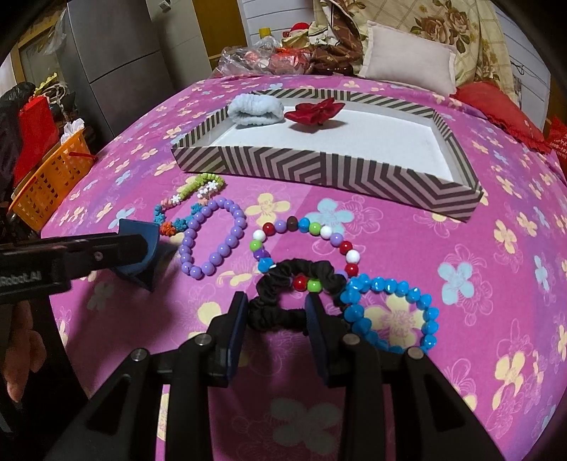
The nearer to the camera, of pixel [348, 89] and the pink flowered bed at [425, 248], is the pink flowered bed at [425, 248].
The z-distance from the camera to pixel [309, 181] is eight inches.
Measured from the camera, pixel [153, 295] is six inches away.
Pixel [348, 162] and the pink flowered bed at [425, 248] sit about four inches from each other.
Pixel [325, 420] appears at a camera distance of three inches.
